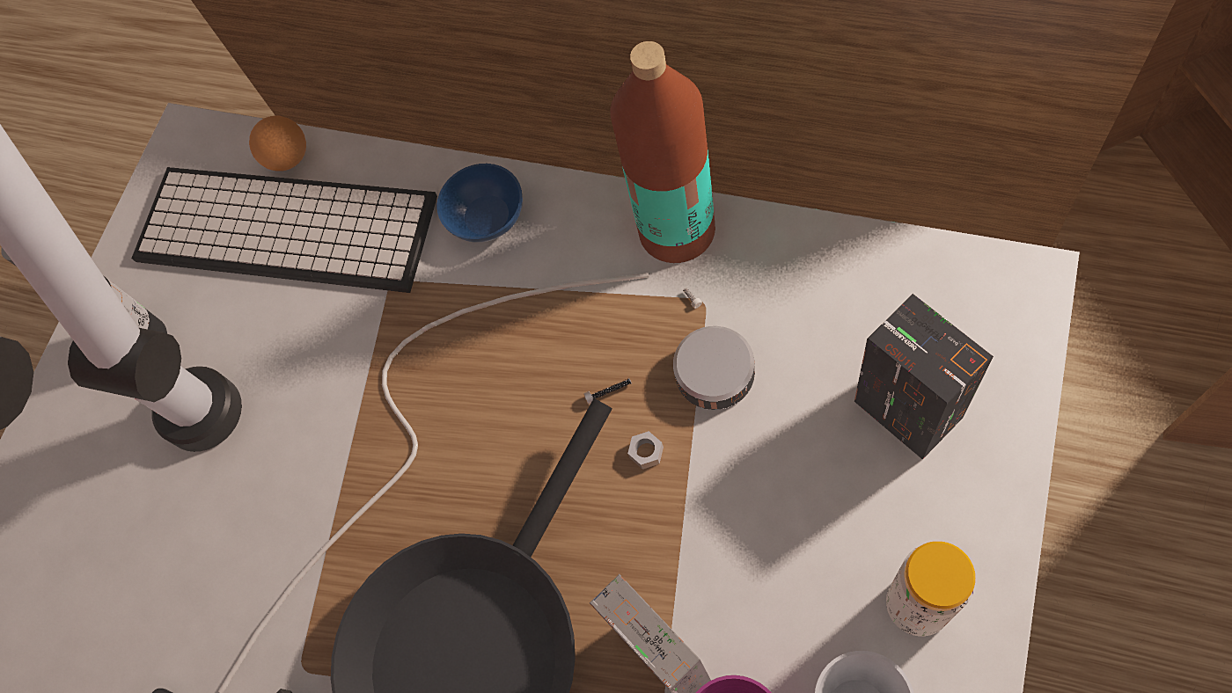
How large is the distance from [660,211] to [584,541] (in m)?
0.348

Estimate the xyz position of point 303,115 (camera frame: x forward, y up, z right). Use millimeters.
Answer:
(1624, 354, -480)

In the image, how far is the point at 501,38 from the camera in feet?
4.269

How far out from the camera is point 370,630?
3.486 ft

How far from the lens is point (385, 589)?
106.7 cm

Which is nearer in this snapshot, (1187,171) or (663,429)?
(663,429)

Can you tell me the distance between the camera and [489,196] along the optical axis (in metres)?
1.258

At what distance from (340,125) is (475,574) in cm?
83.4

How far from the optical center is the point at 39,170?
2375 mm

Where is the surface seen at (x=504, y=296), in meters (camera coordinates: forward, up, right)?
(1.201, 0.056, -0.126)

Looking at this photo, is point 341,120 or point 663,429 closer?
point 663,429

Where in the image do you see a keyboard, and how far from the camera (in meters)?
(287, 229), 1.263 meters

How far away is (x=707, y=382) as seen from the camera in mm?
1095

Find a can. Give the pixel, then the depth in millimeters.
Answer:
(714, 368), 1101 millimeters

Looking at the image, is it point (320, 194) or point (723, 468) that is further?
point (320, 194)

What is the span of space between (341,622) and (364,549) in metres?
0.093

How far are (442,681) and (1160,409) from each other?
1.377 metres

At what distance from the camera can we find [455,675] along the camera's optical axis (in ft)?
3.426

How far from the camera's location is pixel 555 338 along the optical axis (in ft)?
3.864
